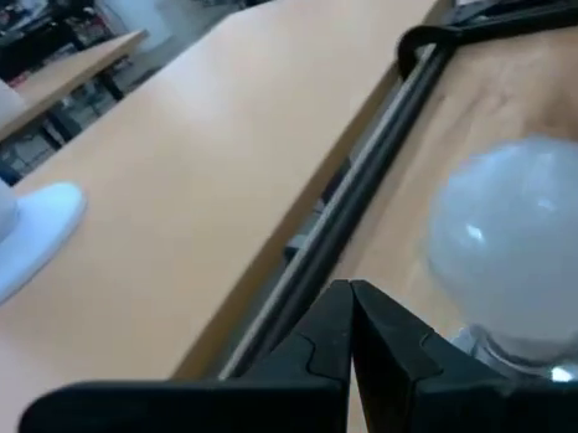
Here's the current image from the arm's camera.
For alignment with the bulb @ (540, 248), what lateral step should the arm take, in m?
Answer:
right: 0.048 m
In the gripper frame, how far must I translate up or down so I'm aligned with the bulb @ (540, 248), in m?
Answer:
up: 0.015 m
